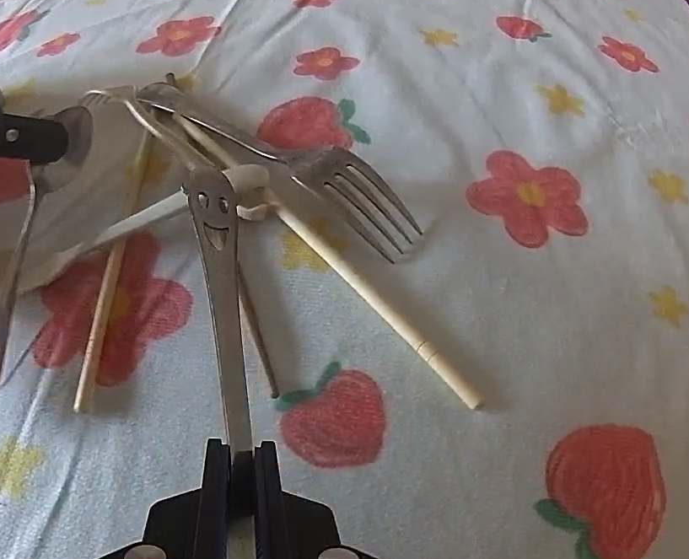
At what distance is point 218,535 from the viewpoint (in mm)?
81

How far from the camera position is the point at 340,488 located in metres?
0.15

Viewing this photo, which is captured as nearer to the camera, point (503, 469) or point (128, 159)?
point (503, 469)

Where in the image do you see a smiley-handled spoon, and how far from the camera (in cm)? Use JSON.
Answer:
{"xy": [223, 285], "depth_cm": 13.3}

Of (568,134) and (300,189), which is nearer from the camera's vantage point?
(300,189)

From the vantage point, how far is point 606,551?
0.14m

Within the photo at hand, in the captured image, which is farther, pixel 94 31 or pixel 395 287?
pixel 94 31

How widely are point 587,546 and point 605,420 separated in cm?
4.4

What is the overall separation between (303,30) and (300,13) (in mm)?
28

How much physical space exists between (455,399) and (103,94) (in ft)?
0.84

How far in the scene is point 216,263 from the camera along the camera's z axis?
134 millimetres

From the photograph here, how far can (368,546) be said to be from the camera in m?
0.14

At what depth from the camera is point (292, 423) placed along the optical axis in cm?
16.2

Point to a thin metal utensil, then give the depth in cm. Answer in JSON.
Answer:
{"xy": [12, 285], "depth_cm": 18.5}

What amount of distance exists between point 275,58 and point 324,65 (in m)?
0.03

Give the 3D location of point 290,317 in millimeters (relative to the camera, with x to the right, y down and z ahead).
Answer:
(-19, 13, 184)

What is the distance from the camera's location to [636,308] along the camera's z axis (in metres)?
0.18

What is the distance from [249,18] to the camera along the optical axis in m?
0.32

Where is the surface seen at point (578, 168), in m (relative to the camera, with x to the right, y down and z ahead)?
(0.114, -0.054, 0.229)
